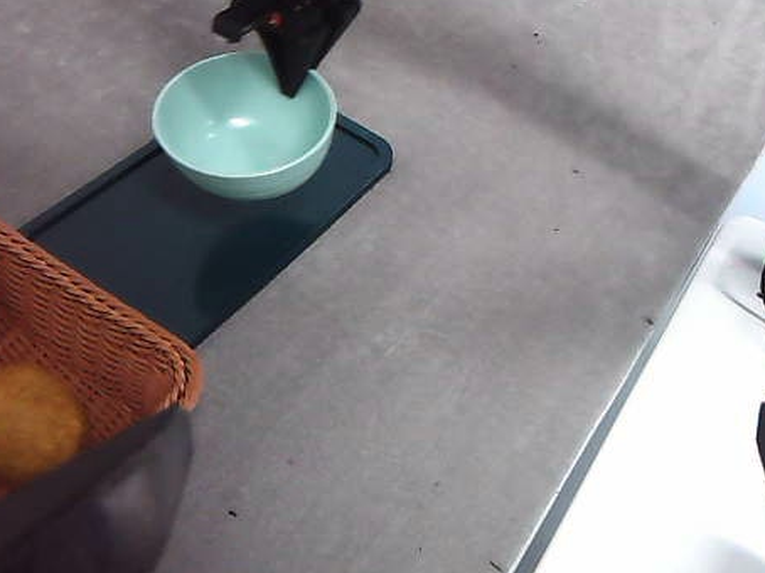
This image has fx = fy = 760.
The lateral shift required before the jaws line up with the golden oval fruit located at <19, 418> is 25 cm left.
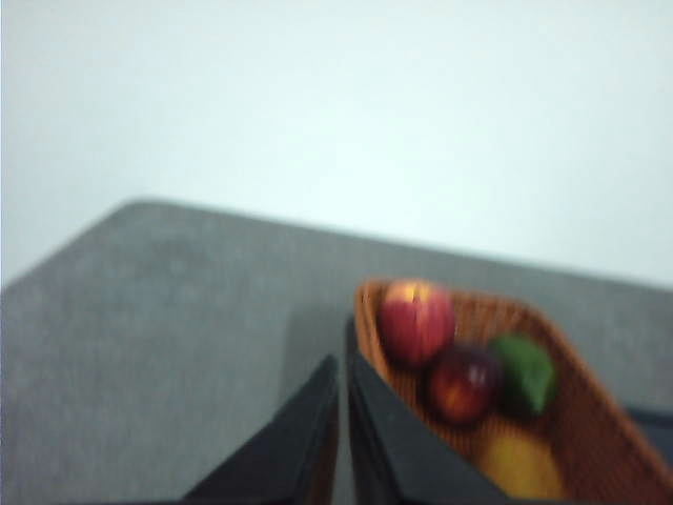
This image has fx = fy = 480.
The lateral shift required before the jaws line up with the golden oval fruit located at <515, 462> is 10 cm right.
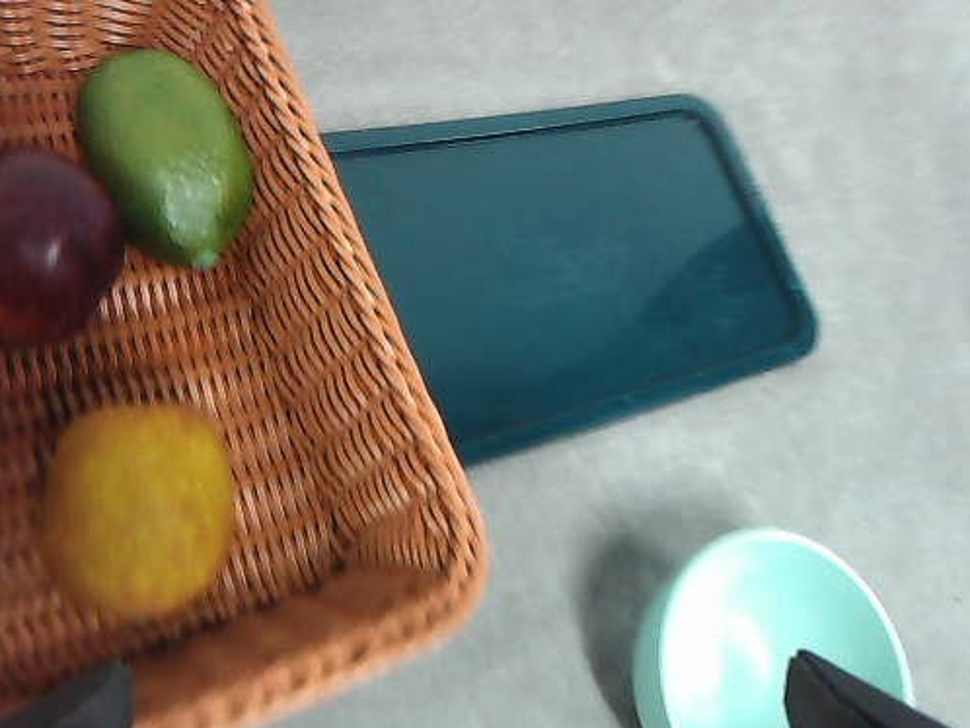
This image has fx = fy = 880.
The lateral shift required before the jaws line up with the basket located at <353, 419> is 4 cm left.
